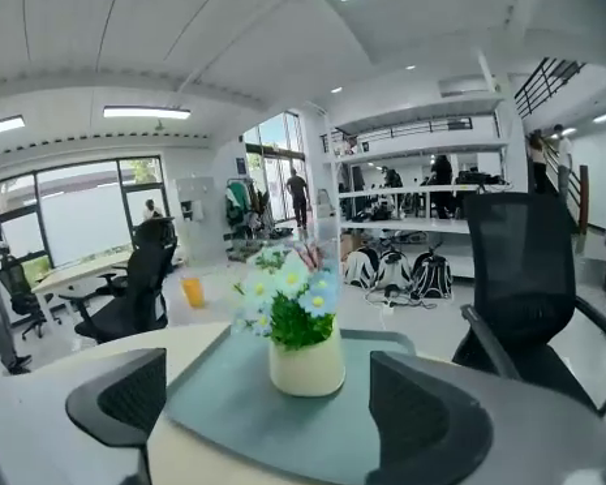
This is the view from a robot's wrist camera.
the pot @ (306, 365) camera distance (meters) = 0.2
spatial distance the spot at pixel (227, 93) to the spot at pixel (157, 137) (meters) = 2.0
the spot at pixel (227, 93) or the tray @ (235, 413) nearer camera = tray @ (235, 413)
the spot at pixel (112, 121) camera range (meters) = 2.0
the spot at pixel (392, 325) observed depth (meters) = 1.5
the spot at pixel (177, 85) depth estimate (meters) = 1.9
